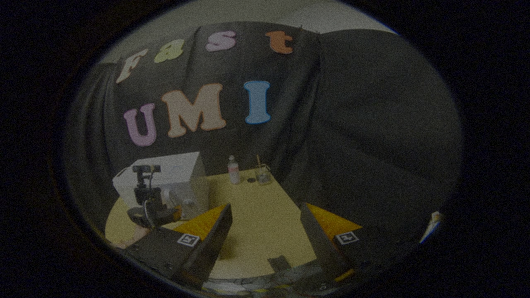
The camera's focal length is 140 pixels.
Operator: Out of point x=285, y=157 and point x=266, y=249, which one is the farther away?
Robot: point x=285, y=157
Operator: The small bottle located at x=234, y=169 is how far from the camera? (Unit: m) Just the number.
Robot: 0.727
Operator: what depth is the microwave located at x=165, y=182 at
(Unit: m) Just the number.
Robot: 0.360
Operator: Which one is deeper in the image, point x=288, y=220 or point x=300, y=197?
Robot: point x=300, y=197
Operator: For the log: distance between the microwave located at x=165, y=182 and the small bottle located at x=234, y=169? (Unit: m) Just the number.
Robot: 0.409
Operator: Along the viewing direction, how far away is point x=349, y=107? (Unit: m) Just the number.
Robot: 0.584
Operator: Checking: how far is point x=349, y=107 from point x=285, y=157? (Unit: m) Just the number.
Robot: 0.605
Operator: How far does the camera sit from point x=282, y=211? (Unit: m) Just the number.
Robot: 0.541
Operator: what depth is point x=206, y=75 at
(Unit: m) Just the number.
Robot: 0.576
